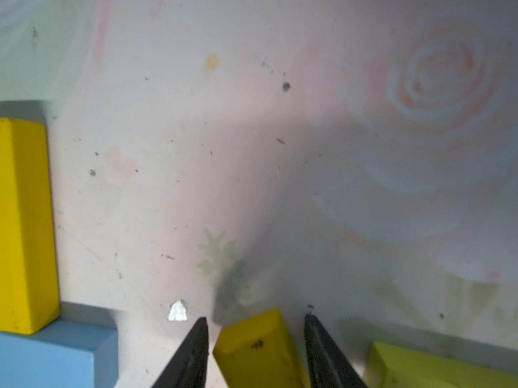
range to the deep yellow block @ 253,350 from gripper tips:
1 centimetre.
